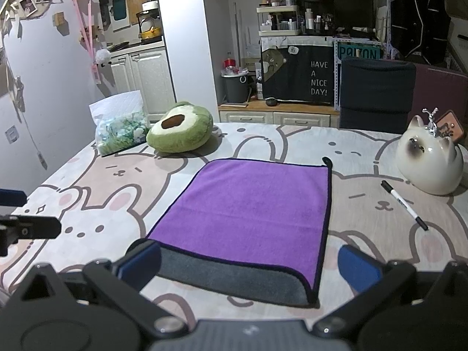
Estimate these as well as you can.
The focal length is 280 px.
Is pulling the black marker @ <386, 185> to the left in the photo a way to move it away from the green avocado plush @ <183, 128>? no
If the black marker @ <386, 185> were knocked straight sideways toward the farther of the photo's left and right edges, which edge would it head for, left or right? left
